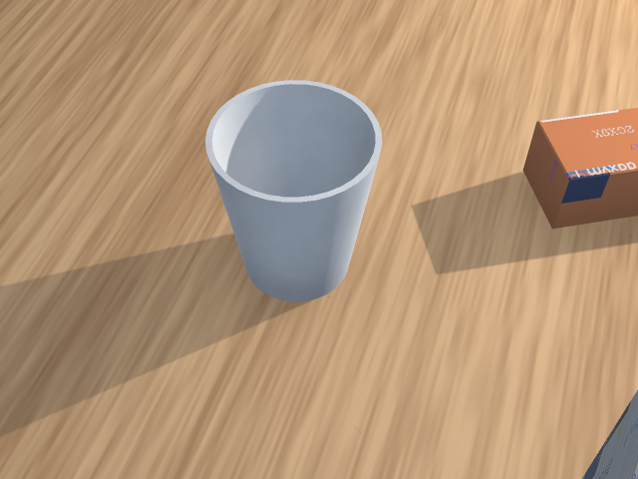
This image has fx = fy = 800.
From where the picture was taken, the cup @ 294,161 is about 16.7 in away.
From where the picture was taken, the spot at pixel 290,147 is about 16.4 in away.
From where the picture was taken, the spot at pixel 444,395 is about 15.2 in away.
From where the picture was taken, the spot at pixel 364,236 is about 17.6 in away.
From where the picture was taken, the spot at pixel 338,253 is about 15.5 in away.
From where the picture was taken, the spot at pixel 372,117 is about 14.8 in away.
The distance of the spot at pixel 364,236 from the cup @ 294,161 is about 2.4 in.
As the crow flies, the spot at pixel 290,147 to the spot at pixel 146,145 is 4.7 in.
